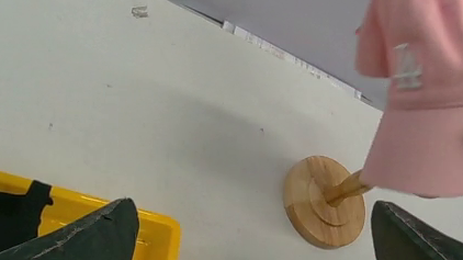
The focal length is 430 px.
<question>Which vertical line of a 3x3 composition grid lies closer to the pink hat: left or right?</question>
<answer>Right</answer>
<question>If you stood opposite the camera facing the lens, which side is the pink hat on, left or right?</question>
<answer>Left</answer>
